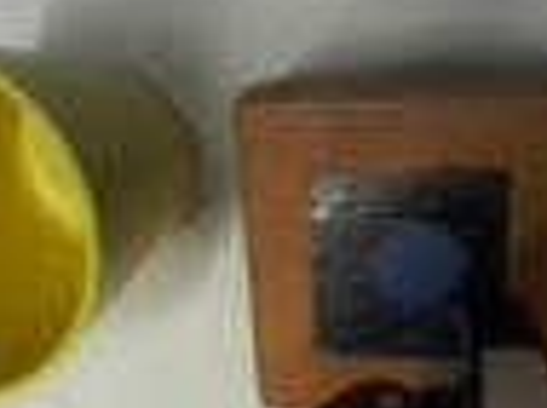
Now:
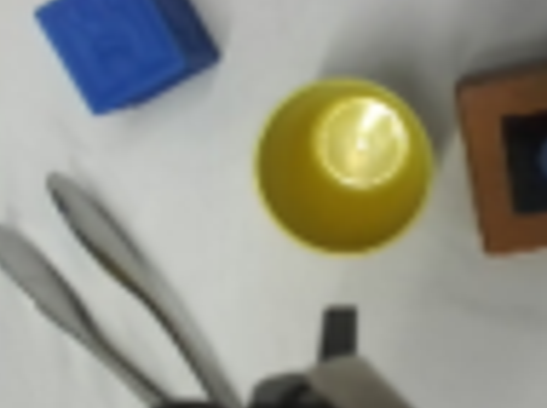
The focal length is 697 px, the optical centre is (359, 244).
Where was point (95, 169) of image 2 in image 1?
out of view
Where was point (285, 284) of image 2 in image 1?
out of view
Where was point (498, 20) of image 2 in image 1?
out of view
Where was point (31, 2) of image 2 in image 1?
out of view
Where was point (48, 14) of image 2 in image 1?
out of view
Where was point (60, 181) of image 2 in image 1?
out of view
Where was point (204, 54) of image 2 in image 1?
out of view
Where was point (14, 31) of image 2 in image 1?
out of view
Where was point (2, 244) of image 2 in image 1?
out of view
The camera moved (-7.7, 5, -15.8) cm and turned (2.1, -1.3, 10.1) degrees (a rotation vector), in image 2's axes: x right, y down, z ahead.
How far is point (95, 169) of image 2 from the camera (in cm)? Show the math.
In image 1: out of view, so can't triangulate
Depth ≈ 39.6 cm
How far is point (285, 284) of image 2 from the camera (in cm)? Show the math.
In image 1: out of view, so can't triangulate
Depth ≈ 40.1 cm
